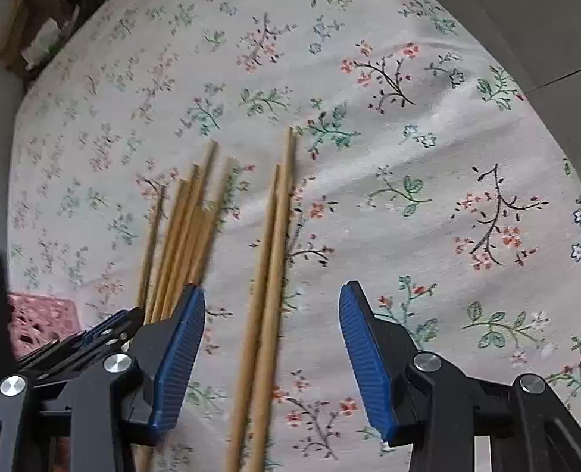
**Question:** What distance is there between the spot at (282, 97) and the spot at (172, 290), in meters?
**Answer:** around 0.163 m

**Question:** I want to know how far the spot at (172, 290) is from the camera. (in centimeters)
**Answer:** around 26.5 cm

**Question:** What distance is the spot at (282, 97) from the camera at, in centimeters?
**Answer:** around 24.6 cm

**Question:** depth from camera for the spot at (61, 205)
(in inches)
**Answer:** around 14.5 in

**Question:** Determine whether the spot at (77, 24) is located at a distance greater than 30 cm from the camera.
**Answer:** yes

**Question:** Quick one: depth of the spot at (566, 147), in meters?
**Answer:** around 0.401 m

